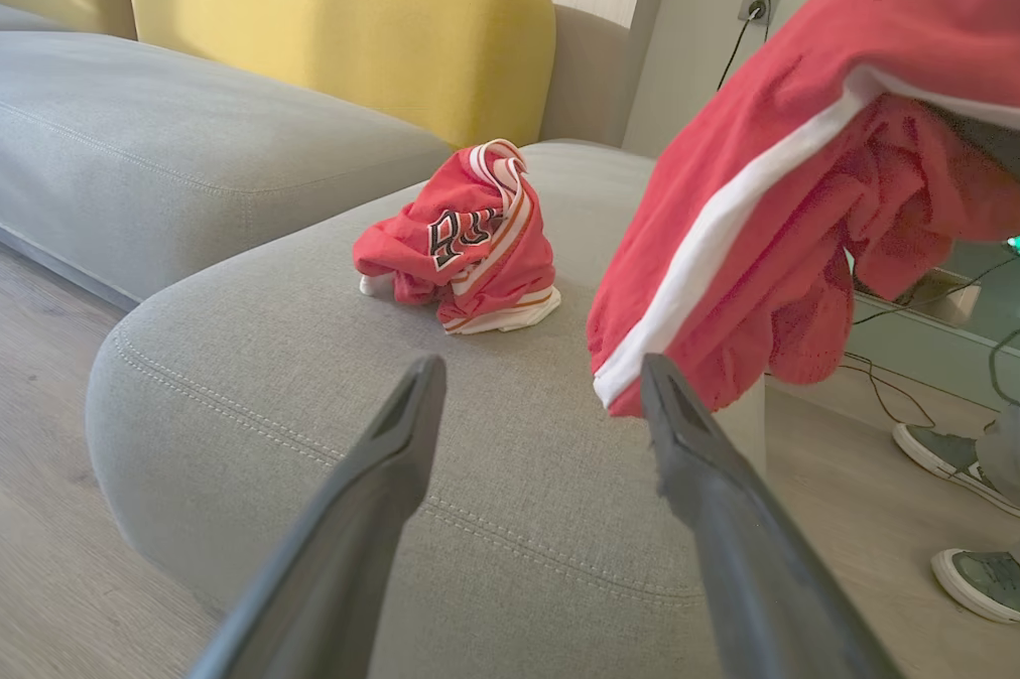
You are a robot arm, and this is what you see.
- Estimate how far from the lens the red garment near (463, 256) is.
- Roughly 34.5 cm.
- Looking at the picture, what's the actual width of the red garment near (463, 256)?
- 13.5 cm or so.
- How far back from the lens is the yellow cushion near (418, 39)?
- It's 100.6 cm away.
